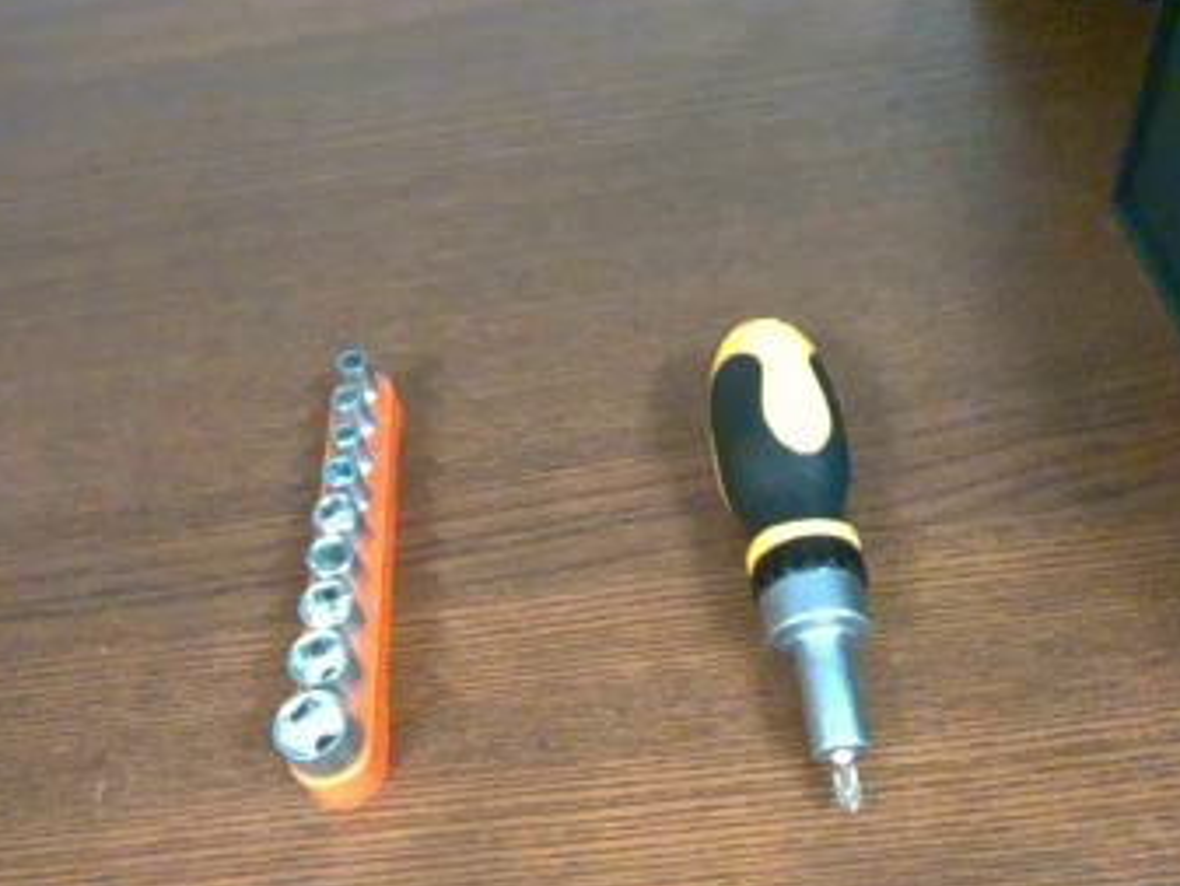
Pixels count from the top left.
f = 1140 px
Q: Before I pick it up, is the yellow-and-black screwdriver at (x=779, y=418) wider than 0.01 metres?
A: Yep.
